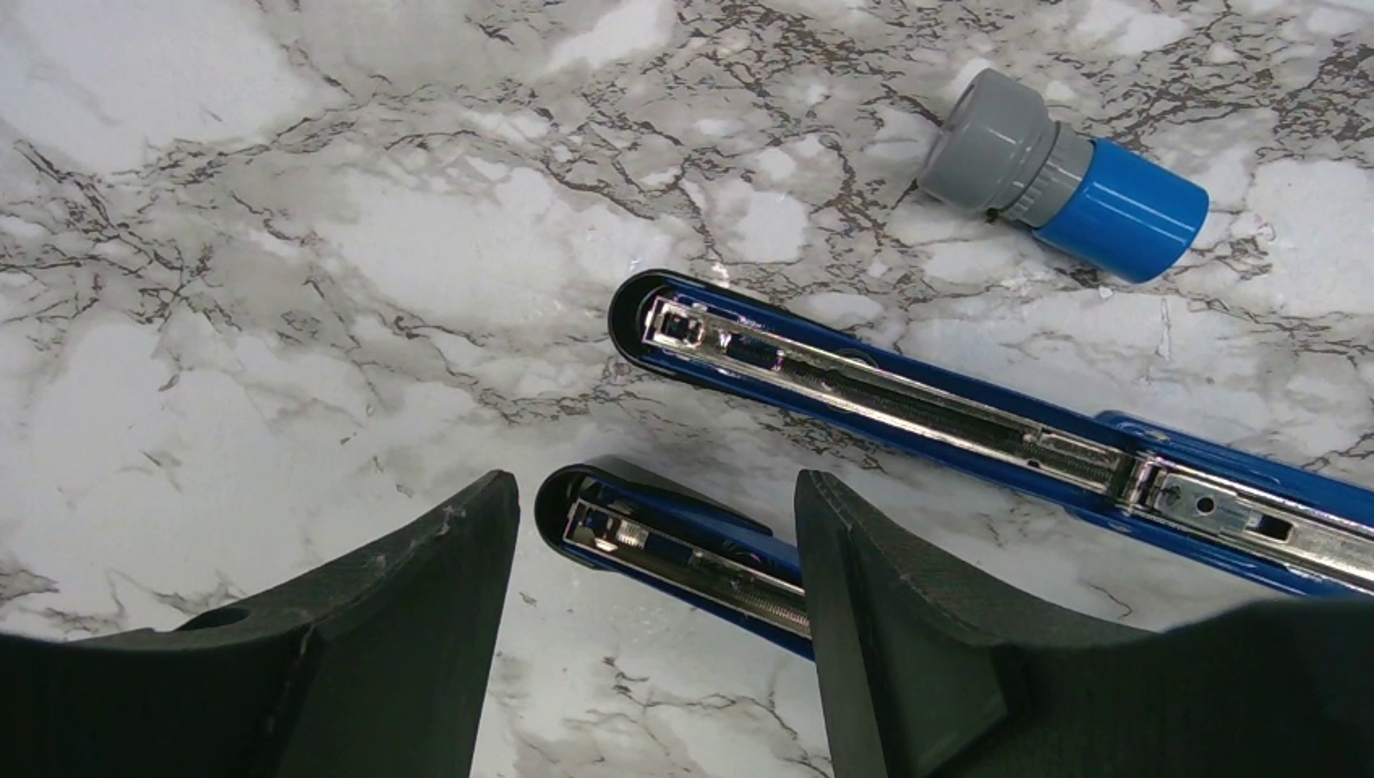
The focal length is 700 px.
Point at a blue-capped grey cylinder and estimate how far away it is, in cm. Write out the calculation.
Position in the image: (1013, 169)
Endpoints: (945, 124), (1189, 245)
Size in the image = √((1189 − 945)² + (245 − 124)²) = 272 px
Actual size ≈ 6.6 cm
Depth = focal length × actual size / size in the image = 700 × 6.6 / 272 = 17.0 cm
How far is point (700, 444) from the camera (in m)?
0.21
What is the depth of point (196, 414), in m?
0.24
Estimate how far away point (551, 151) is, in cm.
21.2
